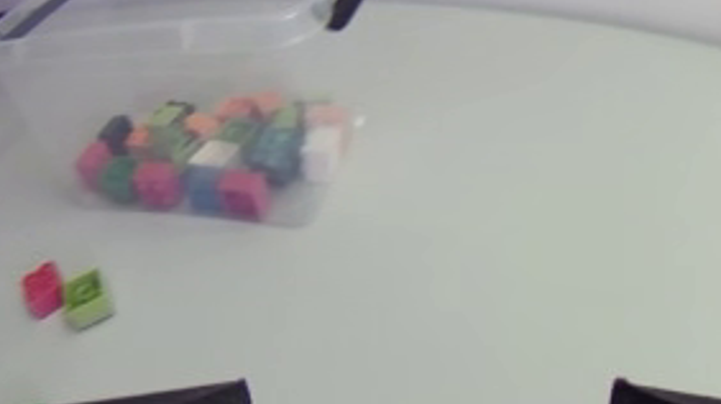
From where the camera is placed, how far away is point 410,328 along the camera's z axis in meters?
0.36

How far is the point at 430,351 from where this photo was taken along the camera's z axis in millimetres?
342

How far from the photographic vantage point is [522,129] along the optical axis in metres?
0.49

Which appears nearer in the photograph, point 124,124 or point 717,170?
point 124,124

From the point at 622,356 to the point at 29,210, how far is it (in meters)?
0.51

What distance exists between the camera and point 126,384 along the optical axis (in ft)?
1.13

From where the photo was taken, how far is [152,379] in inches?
13.66

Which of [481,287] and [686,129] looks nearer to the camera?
[481,287]

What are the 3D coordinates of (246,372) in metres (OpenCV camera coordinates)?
(-0.072, 0.103, 0.345)

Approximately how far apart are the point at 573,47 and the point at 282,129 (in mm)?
388

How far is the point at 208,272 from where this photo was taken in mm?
411

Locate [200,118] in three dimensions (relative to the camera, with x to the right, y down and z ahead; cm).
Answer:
(-10.6, -5.5, 37.1)

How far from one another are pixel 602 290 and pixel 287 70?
24.4cm

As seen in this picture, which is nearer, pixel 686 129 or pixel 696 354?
pixel 696 354

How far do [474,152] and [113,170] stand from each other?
0.29m

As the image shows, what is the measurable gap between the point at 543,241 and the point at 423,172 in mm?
116

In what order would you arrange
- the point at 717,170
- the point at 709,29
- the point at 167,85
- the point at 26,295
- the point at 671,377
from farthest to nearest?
the point at 709,29 → the point at 717,170 → the point at 26,295 → the point at 167,85 → the point at 671,377

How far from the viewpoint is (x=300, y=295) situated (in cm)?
38.5

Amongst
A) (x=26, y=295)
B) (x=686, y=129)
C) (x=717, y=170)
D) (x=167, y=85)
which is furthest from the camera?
(x=686, y=129)

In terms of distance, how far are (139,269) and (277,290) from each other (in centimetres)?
11.6

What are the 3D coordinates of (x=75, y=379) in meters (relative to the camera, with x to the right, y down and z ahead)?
(-0.198, 0.116, 0.351)

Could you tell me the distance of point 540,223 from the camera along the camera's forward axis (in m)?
0.41

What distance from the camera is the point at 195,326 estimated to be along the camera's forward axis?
375mm
